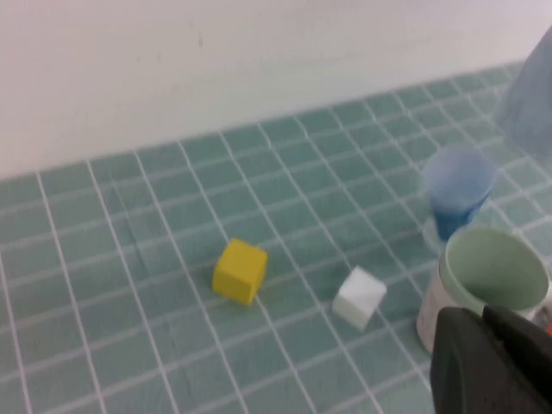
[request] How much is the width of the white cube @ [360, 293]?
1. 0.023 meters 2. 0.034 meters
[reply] 2.
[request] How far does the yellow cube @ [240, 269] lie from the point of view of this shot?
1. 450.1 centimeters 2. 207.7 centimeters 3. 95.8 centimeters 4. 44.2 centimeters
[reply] 4.
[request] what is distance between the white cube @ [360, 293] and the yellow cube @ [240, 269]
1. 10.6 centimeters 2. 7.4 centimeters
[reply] 1.
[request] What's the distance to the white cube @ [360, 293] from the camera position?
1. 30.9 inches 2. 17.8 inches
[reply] 2.
